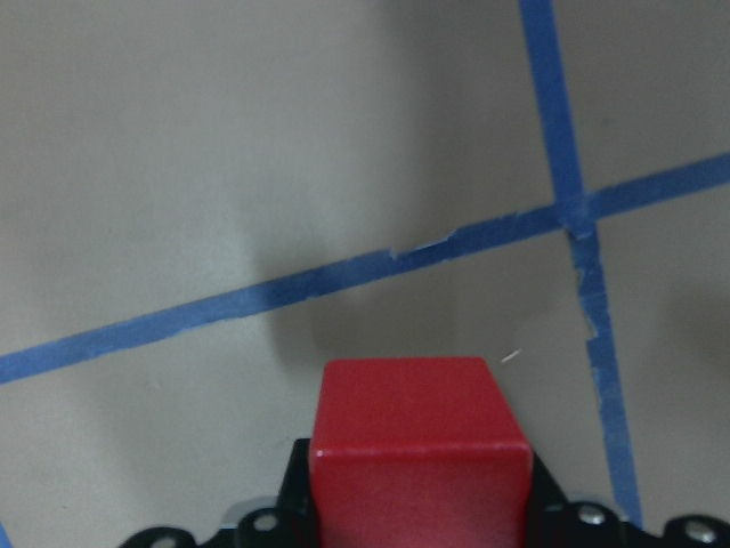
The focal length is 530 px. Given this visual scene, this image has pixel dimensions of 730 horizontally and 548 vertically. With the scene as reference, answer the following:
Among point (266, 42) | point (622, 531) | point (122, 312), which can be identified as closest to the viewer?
point (622, 531)

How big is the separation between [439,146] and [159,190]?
9.2cm

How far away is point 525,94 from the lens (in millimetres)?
166

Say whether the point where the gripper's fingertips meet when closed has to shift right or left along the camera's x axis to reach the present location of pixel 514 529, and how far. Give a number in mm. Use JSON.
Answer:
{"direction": "right", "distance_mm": 23}

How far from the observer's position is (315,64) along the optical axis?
0.163 m

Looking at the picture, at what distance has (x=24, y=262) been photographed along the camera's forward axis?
17.6 cm

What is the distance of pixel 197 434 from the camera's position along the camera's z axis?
0.193 m

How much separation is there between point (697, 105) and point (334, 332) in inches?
5.49

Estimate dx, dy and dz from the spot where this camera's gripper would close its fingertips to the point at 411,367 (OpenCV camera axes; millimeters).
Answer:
(1, -30, 0)

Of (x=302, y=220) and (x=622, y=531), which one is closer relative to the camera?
(x=622, y=531)

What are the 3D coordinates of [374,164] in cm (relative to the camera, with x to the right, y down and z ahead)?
(0.2, -3.6, 17.1)

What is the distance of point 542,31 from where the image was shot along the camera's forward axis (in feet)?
0.531

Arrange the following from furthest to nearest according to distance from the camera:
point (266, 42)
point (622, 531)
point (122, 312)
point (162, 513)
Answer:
point (162, 513), point (122, 312), point (266, 42), point (622, 531)

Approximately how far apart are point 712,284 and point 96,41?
21.6 centimetres

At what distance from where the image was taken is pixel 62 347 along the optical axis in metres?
0.184

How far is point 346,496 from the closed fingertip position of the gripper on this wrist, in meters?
0.040

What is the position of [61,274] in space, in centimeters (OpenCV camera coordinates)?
(-10.3, -0.1, 17.8)

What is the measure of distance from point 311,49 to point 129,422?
0.144 meters

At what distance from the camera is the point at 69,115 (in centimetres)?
16.5

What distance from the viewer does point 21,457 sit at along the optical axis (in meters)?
0.194

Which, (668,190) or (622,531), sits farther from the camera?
(668,190)

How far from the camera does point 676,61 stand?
16.5cm

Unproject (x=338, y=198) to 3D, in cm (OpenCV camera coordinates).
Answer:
(-1.0, -2.6, 17.3)

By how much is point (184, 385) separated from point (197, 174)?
0.075m

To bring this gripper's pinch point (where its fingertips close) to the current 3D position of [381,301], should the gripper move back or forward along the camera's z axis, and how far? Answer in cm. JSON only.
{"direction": "forward", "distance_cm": 2.2}

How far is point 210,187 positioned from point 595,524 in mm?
141

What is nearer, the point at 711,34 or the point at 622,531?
the point at 622,531
